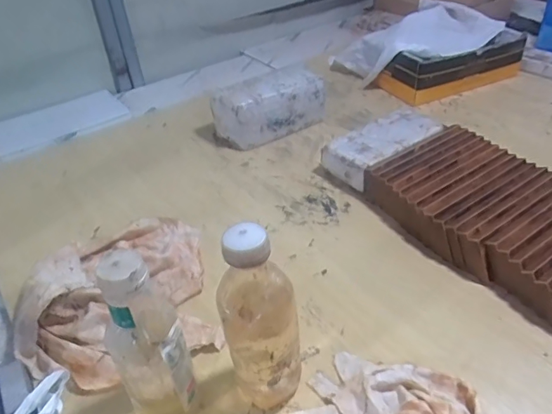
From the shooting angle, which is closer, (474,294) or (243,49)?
(474,294)

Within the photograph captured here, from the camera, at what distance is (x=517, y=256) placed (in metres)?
0.57

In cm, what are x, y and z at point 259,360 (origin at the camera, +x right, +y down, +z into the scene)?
(-1.5, 14.2, 43.5)

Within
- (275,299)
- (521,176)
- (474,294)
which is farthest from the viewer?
(521,176)

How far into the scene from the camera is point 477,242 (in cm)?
59.4

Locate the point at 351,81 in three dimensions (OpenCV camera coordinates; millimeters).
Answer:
(195, -322, 1213)

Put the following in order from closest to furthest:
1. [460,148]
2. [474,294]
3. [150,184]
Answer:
[474,294], [460,148], [150,184]

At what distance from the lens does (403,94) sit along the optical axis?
42.27 inches

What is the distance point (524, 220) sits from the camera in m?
0.62

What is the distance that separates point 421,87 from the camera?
40.05 inches

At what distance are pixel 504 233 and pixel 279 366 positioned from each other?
0.34 metres

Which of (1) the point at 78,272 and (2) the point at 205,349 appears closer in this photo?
(2) the point at 205,349

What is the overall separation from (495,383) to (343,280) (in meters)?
0.21

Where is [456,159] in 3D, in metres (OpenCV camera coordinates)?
(0.285, -0.075, 0.745)

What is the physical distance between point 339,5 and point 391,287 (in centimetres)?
136.8

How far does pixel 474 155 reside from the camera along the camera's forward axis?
0.75m

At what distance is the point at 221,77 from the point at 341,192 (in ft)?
2.26

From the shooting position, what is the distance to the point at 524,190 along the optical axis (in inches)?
26.33

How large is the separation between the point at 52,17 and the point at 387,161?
0.86m

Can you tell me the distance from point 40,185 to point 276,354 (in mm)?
660

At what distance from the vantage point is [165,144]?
97.5 centimetres

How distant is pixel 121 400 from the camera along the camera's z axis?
50.4 cm
